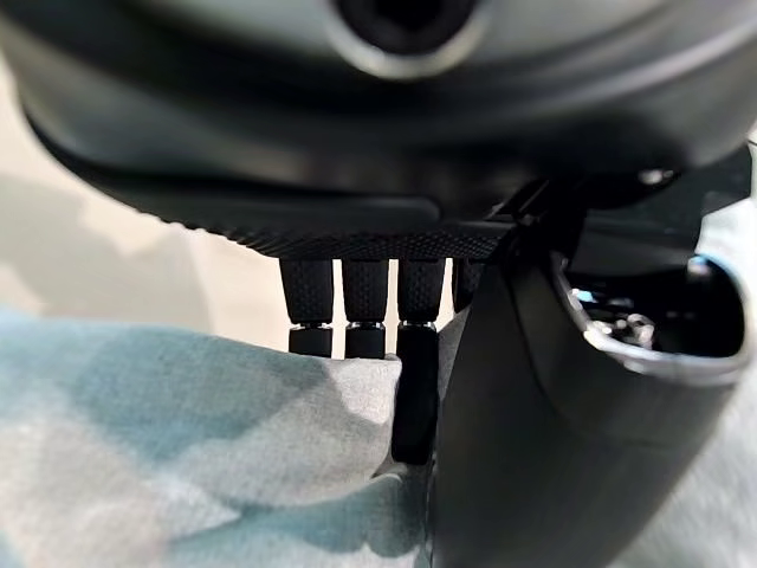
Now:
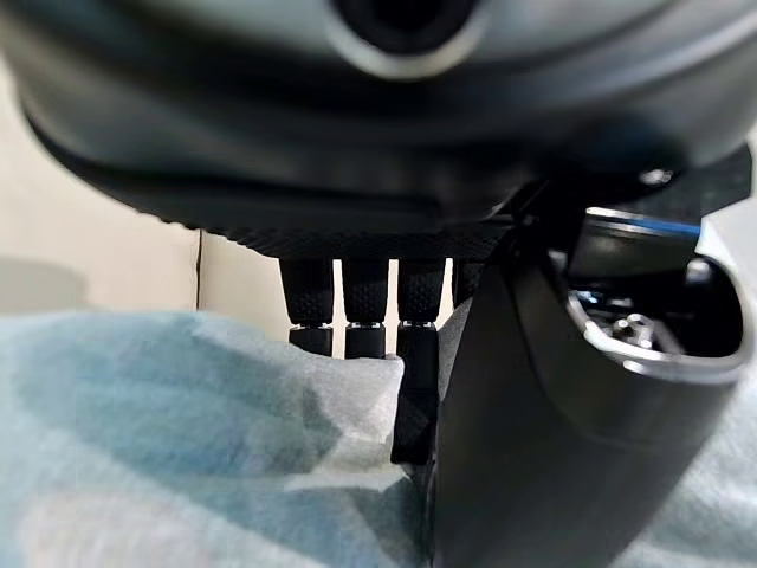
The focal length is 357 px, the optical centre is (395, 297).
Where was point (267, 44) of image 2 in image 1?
on the gripper
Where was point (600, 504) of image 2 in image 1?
on the gripper
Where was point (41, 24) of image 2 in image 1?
on the gripper
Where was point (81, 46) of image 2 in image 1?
on the gripper
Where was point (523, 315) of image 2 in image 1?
on the gripper
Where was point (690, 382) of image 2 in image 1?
on the gripper
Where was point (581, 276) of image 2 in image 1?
on the gripper
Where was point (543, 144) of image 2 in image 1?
on the gripper
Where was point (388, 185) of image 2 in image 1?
on the gripper
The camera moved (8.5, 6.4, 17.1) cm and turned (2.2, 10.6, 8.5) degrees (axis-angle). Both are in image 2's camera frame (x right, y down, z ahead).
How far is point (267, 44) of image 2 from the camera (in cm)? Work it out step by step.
Match in image 1: it moves with the camera, so can't triangulate
Depth ≈ 4.2 cm
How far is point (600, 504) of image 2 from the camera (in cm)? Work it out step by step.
Match in image 1: it moves with the camera, so can't triangulate
Depth ≈ 6.8 cm
